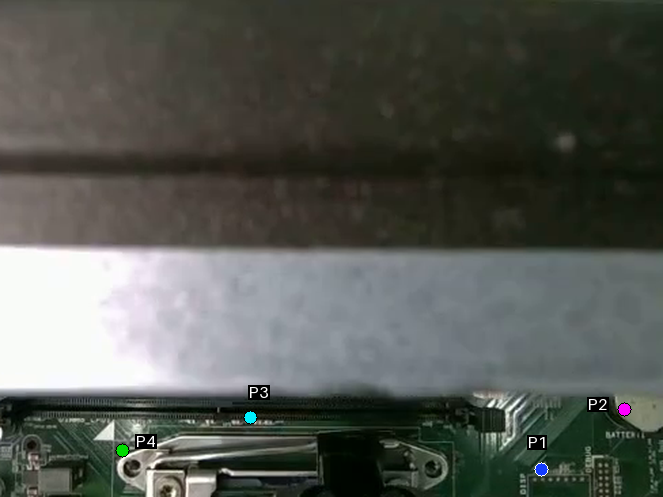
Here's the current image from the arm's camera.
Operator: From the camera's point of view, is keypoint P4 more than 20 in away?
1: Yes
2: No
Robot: 2
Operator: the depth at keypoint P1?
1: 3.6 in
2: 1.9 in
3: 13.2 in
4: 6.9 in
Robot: 4
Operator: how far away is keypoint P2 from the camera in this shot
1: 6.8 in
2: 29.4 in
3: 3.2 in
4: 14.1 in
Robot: 1
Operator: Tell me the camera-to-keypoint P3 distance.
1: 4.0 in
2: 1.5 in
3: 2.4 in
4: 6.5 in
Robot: 4
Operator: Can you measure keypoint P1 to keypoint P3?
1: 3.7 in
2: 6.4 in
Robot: 1
